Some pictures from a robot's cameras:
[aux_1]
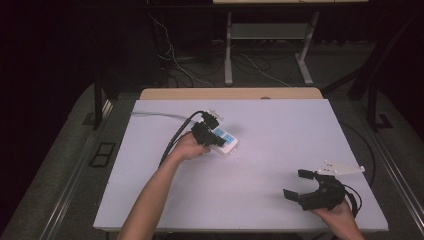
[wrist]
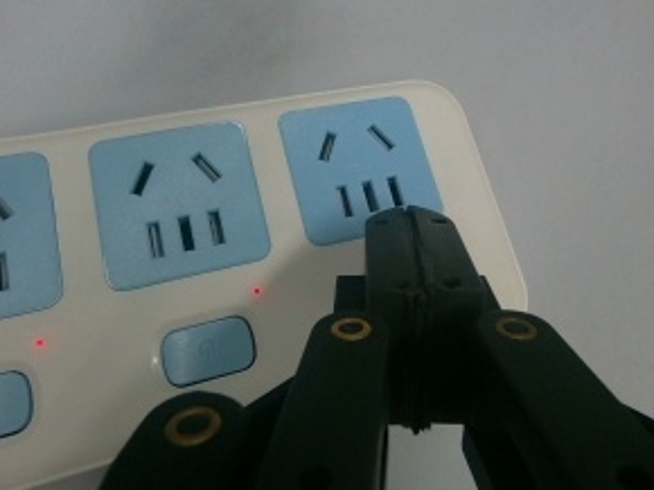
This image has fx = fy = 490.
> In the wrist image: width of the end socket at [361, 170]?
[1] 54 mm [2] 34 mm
[2] 34 mm
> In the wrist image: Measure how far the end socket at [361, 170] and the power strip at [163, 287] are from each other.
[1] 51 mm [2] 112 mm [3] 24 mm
[1] 51 mm
